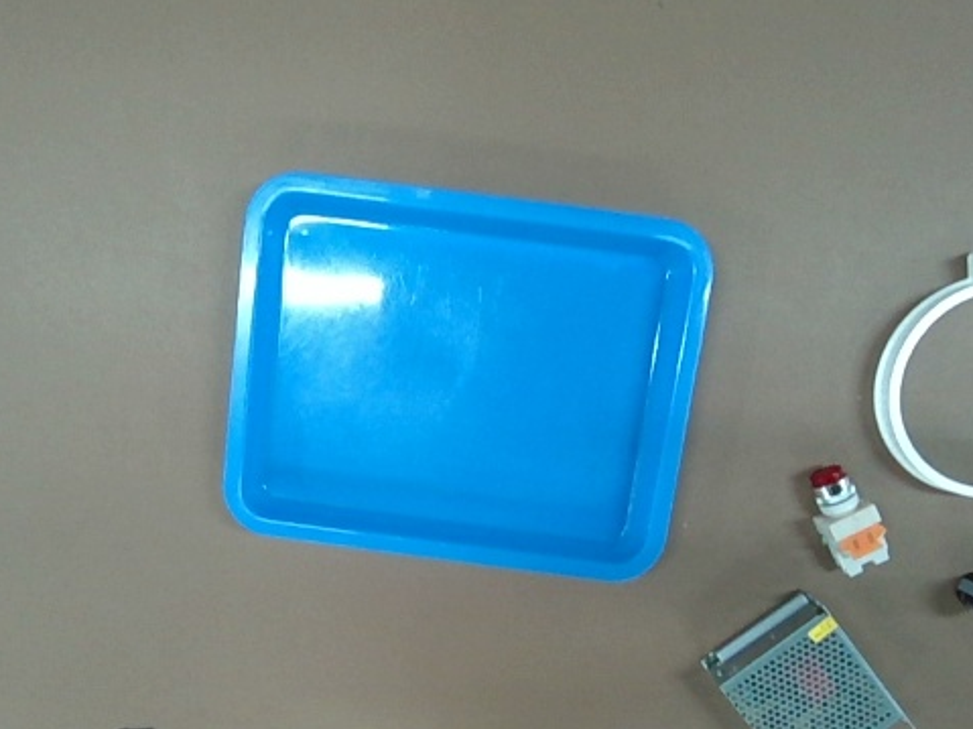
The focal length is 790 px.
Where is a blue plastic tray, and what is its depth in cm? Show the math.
Location: (466, 368)
Edge pixels: (236, 348), (689, 406)
Apparent span = sqrt((689 - 236)**2 + (406 - 348)**2) = 457 px
Actual span ~ 33.2 cm
Depth = focal length * actual span / apparent span = 790 * 33.2 / 457 = 57.4 cm
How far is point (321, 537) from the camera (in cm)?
59.6
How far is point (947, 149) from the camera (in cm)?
56.2
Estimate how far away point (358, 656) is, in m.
0.641
